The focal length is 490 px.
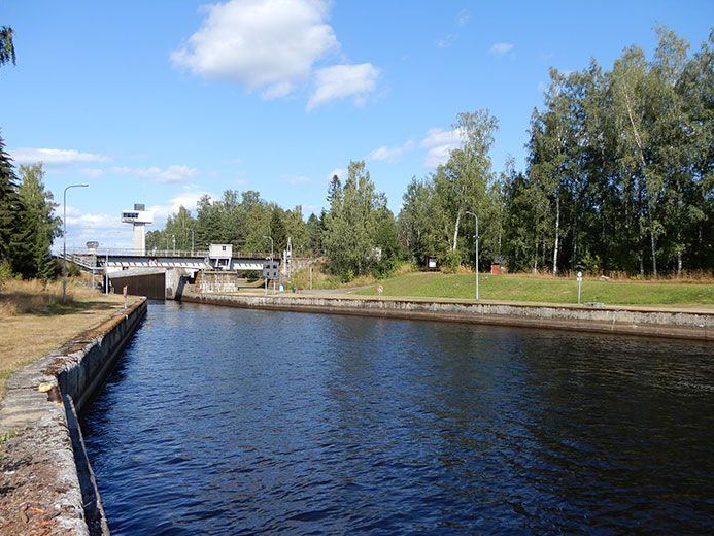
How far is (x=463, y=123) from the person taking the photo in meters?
75.4

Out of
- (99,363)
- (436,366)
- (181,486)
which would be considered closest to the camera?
(181,486)

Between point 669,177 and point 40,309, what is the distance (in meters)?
55.6

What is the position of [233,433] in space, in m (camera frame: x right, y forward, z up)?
(-3.53, 13.71, -4.72)

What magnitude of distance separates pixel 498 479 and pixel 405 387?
886 cm

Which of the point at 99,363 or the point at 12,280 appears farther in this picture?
the point at 12,280

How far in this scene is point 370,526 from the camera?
28.6 feet

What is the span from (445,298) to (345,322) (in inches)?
618

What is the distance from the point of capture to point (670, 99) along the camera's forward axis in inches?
1956

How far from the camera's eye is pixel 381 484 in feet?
34.1

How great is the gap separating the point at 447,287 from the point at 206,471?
53.6 m

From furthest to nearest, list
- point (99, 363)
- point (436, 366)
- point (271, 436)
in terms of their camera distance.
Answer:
1. point (436, 366)
2. point (99, 363)
3. point (271, 436)

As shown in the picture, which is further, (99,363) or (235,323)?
(235,323)

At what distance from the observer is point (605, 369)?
23.1 metres

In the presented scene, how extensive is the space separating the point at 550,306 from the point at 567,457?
101 ft

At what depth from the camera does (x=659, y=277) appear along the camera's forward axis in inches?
1919

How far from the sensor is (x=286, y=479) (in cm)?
1062

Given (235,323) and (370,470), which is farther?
(235,323)

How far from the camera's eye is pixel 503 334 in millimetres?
36784

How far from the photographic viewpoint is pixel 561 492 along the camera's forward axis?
33.2ft

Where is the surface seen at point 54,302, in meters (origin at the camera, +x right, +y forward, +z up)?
(-23.74, 37.91, -2.73)

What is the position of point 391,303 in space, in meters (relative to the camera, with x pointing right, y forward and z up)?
(3.62, 51.90, -3.83)

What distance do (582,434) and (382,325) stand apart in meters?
30.9
